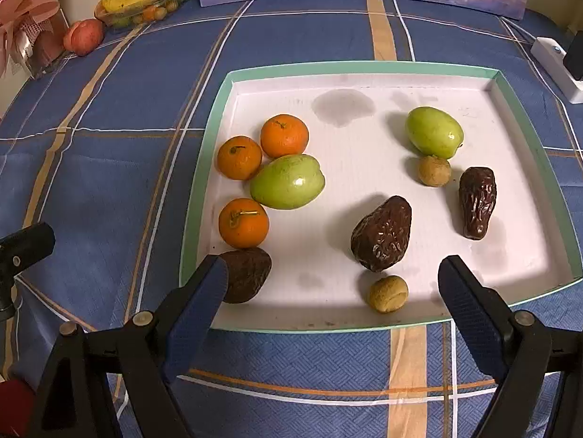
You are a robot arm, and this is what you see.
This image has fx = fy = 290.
If the green fruit at (291, 181) were mistakenly moved to exactly where the white power strip is, would it shift to the right or left? Answer in JSON. -> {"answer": "right"}
Which appears later when sweeping across the photo from right to left, the white power strip or the green fruit at (291, 181)? Answer in JSON. -> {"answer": "the green fruit"}
In a depth map coloured red for near and blue for far, would the green fruit at (291, 181) be bluer than the white power strip? Answer in JSON. -> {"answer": "no"}
At a constant speed, which of the green fruit at (291, 181) or the white power strip would the camera reach later if heading straight for it? Answer in JSON. -> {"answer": "the white power strip"}
